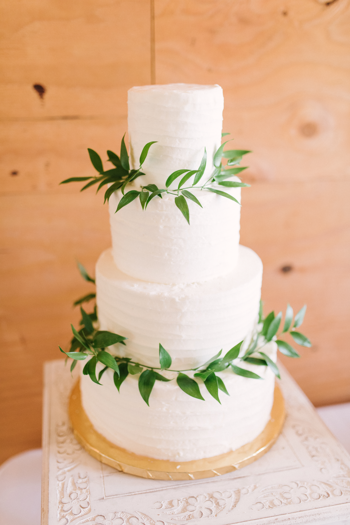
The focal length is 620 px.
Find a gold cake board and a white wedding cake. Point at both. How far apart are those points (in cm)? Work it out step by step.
Gold cake board: pixel (165, 465), depth ≈ 99.2 cm
White wedding cake: pixel (177, 291), depth ≈ 94.5 cm
Offset across the image ≈ 28.3 cm
Depth offset = 99.2 - 94.5 = 4.7 cm
Straight-line distance = sqrt(offset across the image^2 + depth offset^2) = sqrt(28.3^2 + 4.7^2) = 28.7 cm
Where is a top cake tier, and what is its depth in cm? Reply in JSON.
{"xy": [173, 127], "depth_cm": 90.1}
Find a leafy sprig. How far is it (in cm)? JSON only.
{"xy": [203, 372], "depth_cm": 95.8}
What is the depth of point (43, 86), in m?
1.180
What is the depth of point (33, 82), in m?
1.174
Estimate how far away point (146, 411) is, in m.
0.977
